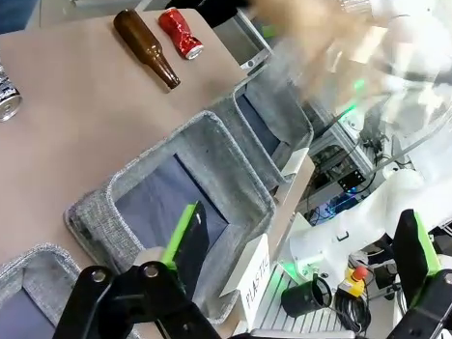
Edge to edge, the brown bottle at [140, 40] spans 2.1 in.
